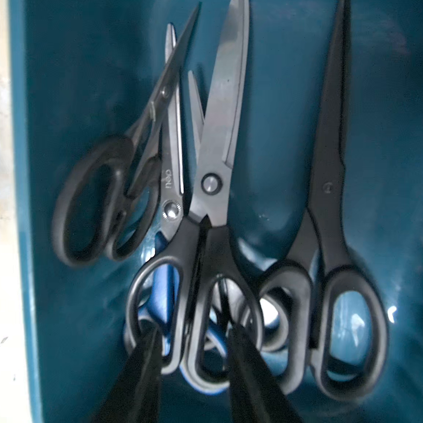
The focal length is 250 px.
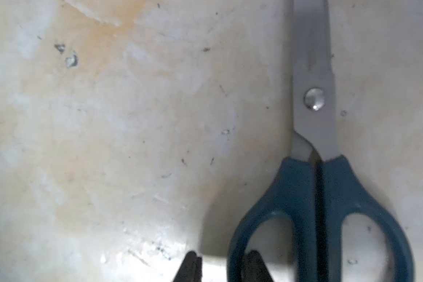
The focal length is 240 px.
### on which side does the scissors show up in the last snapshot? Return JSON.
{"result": "right"}

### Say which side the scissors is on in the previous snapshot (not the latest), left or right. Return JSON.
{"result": "left"}

